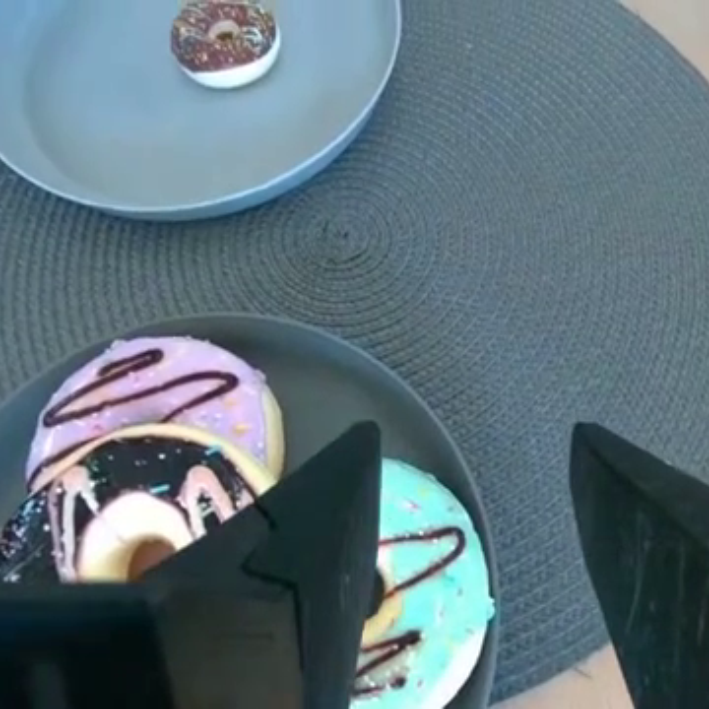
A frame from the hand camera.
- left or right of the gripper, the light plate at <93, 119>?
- left
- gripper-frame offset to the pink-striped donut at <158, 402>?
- left: 9.6 centimetres / down: 3.1 centimetres / forward: 9.2 centimetres
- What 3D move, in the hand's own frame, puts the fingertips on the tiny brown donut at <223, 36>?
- left: 10.0 centimetres / up: 8.9 centimetres / forward: 21.9 centimetres
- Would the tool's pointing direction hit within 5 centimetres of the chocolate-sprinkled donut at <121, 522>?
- no
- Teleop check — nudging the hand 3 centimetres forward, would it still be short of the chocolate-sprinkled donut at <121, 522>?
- yes
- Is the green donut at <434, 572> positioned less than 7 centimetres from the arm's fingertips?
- no
